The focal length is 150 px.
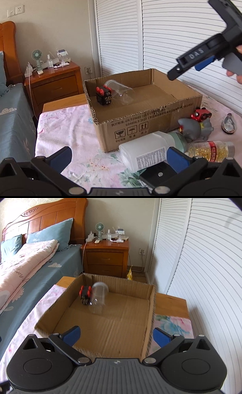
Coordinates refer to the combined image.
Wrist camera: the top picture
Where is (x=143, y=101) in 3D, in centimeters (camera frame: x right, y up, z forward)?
(6.5, -0.9, 41.8)

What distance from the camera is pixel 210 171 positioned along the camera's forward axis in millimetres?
73

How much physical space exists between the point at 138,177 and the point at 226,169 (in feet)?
0.586

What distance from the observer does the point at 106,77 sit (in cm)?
46.5

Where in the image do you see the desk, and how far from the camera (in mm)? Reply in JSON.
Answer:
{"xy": [66, 127], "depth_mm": 355}

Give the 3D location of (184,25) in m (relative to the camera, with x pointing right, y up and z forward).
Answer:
(0.295, 0.346, 0.577)

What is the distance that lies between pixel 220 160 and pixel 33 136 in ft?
3.152

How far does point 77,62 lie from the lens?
1525mm

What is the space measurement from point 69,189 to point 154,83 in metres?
0.497

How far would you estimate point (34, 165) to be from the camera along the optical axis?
7.3cm

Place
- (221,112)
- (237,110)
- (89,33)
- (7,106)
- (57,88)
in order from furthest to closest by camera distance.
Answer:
(89,33) → (57,88) → (7,106) → (237,110) → (221,112)

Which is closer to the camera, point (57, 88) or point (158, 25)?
point (158, 25)

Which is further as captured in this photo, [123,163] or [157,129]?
[157,129]

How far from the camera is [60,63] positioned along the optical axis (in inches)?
50.52

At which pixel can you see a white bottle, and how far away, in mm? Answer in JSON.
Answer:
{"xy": [144, 152], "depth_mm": 208}

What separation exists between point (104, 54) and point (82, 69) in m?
0.309

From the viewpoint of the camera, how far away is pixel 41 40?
1212mm

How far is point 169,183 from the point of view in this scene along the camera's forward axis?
2.41 inches

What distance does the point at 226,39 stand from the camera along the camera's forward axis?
0.482ft
